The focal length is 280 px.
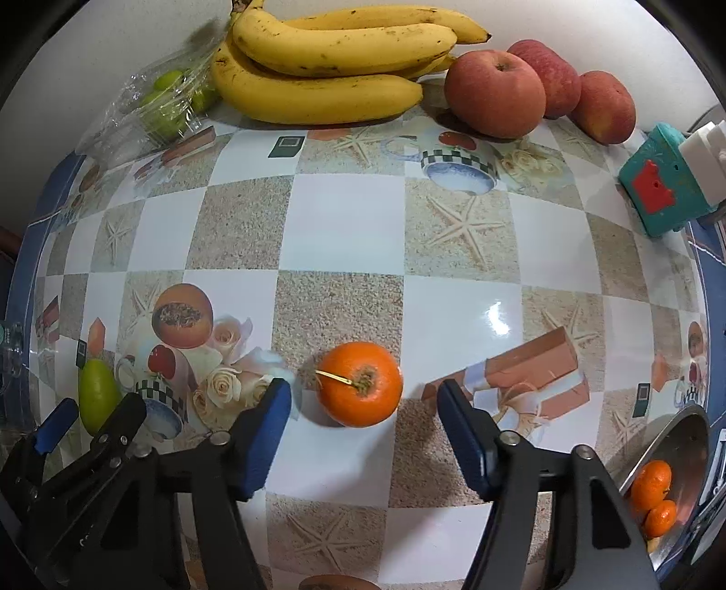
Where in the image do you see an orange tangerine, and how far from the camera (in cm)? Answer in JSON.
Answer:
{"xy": [360, 384], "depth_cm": 10.3}

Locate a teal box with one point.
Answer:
(660, 182)

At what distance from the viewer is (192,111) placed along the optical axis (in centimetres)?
16.4

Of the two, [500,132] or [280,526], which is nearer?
[280,526]

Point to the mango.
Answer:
(96, 394)

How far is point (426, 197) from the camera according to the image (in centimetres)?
14.8

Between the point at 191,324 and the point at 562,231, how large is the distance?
0.239 metres

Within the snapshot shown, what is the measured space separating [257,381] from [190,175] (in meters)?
0.162

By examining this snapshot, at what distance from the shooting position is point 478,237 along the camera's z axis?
0.142m

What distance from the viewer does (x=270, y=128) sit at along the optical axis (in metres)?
0.169

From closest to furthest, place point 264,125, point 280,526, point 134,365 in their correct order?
point 280,526
point 134,365
point 264,125

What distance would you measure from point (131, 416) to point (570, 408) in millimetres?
252

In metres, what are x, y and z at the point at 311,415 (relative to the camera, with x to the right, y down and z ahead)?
(-0.025, 0.052, 0.131)

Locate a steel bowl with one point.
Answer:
(672, 447)

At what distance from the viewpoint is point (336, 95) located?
0.139m

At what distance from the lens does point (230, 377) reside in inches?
5.40

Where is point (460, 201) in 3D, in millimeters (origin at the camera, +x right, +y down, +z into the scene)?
(58, -65, 147)

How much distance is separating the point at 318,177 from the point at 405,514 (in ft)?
0.655

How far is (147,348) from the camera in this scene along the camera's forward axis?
0.470 feet

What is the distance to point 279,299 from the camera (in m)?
0.143
